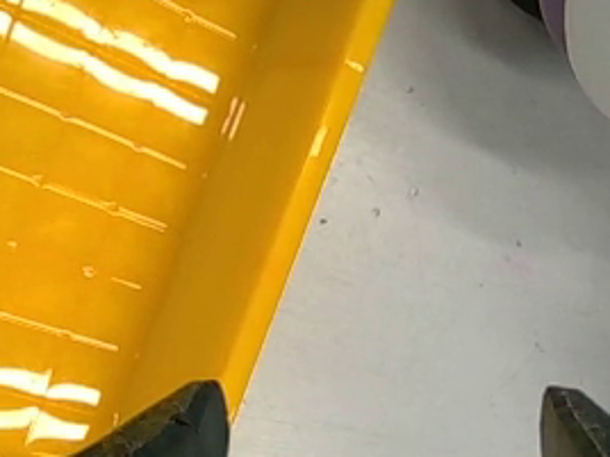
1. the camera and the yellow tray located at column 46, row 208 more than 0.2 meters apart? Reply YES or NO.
YES.
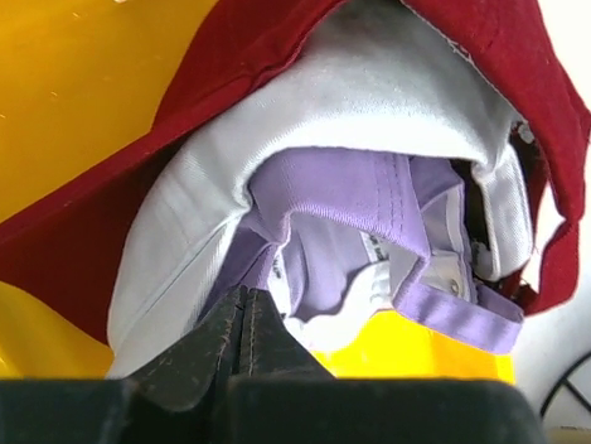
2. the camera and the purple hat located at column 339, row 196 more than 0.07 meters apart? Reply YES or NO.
YES.
